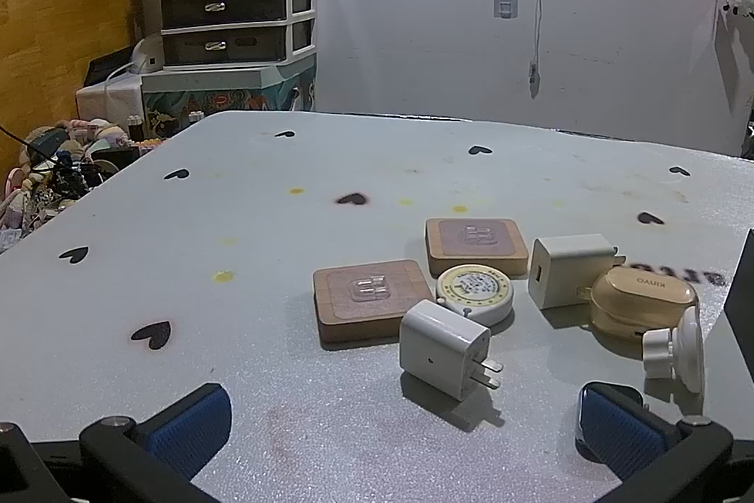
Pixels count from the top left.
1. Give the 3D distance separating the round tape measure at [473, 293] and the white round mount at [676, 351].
13.4 centimeters
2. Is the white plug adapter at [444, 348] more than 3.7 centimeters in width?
Yes
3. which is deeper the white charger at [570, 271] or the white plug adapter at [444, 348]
The white charger
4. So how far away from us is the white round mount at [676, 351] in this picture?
27.1 centimeters
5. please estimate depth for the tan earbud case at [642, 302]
30.6 centimeters
